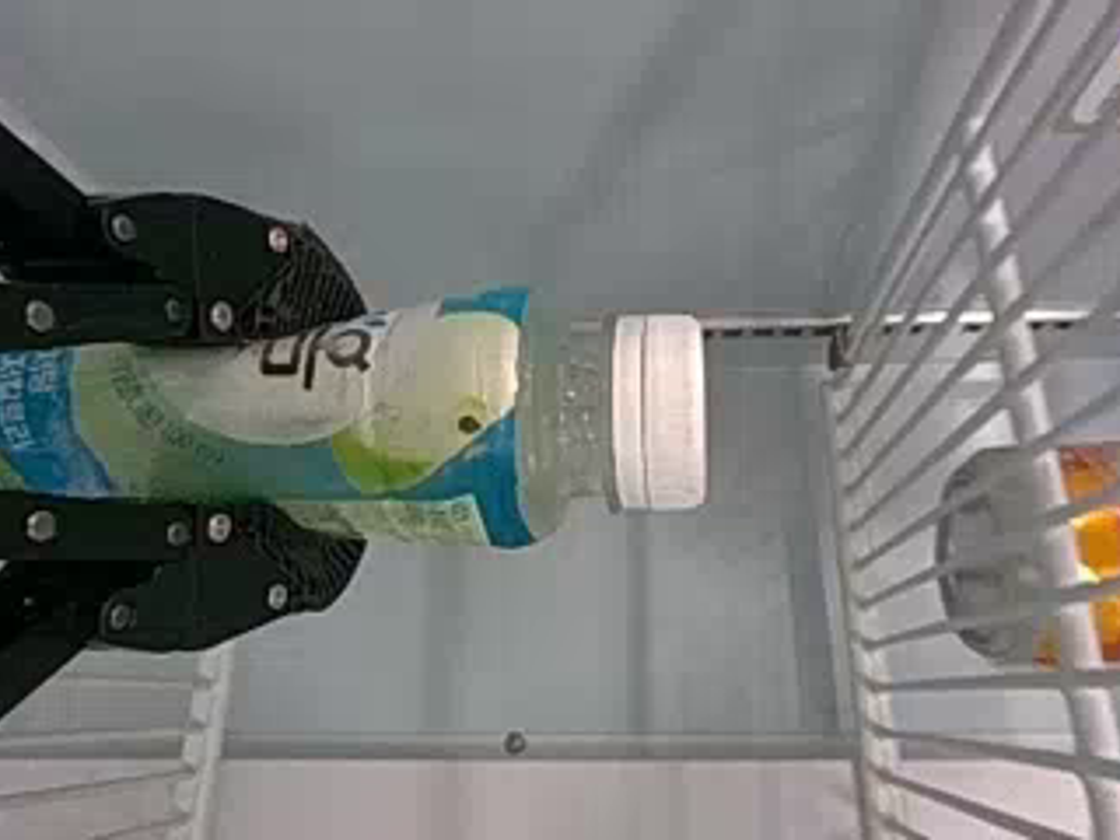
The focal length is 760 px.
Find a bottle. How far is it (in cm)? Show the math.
Location: (425, 421)
Edge pixels: (341, 323), (341, 533)
Size in the image = 533 - 323 = 210 px
Real size ≈ 4.3 cm
Depth = focal length * real size / size in the image = 760 * 4.3 / 210 = 15.6 cm
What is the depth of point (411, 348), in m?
0.145
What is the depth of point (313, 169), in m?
0.258
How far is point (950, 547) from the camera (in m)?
0.237
